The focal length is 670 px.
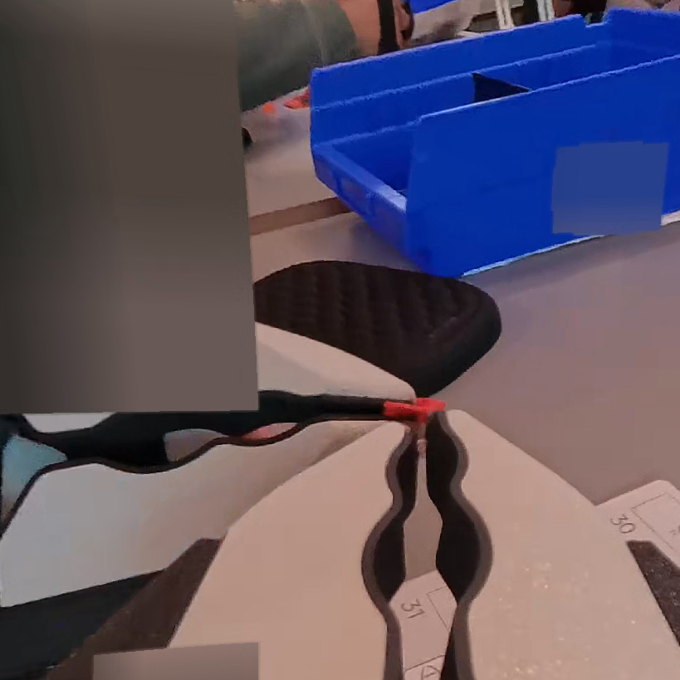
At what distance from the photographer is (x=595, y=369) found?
1.081 ft

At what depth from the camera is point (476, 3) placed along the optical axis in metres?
1.471

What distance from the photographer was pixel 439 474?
113 millimetres

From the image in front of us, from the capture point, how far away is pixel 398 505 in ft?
0.320

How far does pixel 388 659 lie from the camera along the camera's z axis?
70 mm

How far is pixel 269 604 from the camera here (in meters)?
0.080
